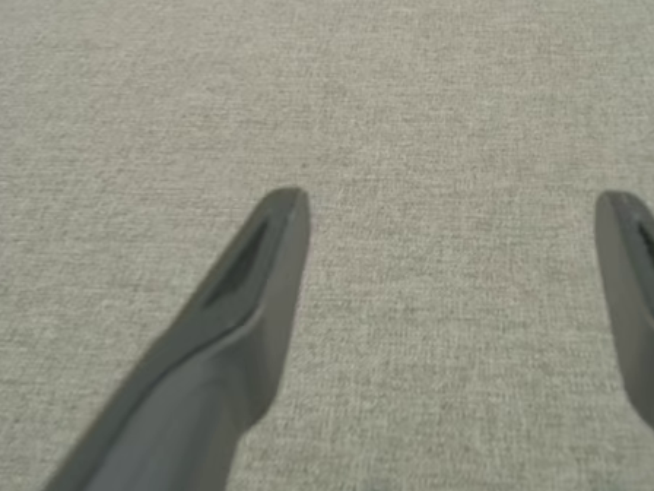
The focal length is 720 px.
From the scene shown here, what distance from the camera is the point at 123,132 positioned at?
0.241m

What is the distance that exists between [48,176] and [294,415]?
12.0cm

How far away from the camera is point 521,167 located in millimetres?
203

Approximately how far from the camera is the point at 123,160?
23.1 cm

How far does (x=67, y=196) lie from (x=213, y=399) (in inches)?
6.39

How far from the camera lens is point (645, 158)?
0.198 metres

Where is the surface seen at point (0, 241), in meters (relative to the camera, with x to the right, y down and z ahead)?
(-0.091, -0.002, 0.214)

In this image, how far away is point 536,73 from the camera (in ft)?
0.769

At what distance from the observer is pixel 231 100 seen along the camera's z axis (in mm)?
246

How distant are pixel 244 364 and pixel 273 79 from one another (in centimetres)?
18.5

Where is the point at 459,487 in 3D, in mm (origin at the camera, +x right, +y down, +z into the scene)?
(28, 49, 147)

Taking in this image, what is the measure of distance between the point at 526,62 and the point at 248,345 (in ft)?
0.635

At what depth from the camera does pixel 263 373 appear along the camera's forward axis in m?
0.085

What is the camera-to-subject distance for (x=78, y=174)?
229mm

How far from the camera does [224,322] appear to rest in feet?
0.268

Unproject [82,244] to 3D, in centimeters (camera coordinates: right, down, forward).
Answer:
(-6.7, -0.1, 20.9)

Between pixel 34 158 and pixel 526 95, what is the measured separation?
16.1cm

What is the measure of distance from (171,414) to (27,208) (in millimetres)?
167
